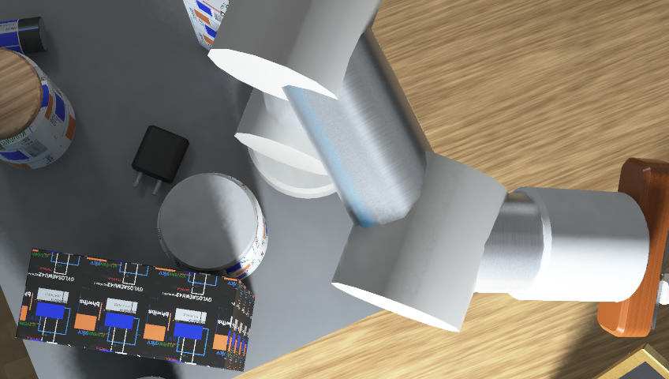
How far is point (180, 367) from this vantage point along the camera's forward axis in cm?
106.4

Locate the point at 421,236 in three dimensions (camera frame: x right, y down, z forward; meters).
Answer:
(0.052, 0.028, 0.709)

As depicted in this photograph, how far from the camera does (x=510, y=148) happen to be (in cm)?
109.8

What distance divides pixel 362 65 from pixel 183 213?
32.5 cm

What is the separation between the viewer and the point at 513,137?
1.099 m

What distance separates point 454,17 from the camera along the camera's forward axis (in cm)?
111.8

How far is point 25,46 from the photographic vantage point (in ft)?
3.553

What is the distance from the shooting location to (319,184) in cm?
105.6

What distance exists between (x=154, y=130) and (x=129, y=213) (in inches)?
3.11

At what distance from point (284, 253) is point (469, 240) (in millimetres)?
386

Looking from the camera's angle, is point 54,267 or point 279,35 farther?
point 54,267

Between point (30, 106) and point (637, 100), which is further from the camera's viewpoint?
point (637, 100)

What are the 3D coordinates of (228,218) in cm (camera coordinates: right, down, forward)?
(-8.7, 2.4, 97.5)

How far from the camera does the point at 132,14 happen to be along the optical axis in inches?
43.96

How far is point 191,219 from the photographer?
97.4cm

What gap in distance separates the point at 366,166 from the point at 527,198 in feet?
0.393

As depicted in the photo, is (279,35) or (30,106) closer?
(279,35)
